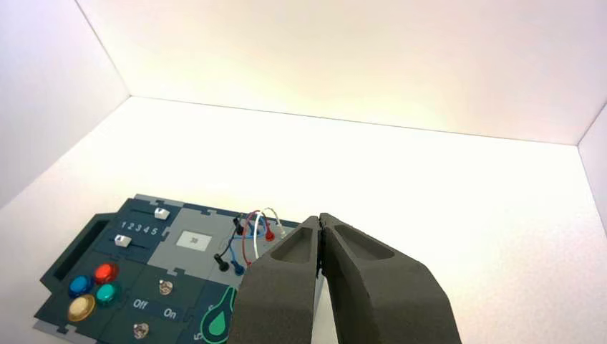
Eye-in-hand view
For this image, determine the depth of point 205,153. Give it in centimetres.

Around 65.5 cm

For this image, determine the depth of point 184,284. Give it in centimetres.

Around 39.7 cm

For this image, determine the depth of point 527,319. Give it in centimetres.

Around 35.4 cm

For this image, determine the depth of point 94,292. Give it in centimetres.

Around 40.5 cm

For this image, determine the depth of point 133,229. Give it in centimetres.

Around 47.0 cm

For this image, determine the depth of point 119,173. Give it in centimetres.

Around 65.2 cm

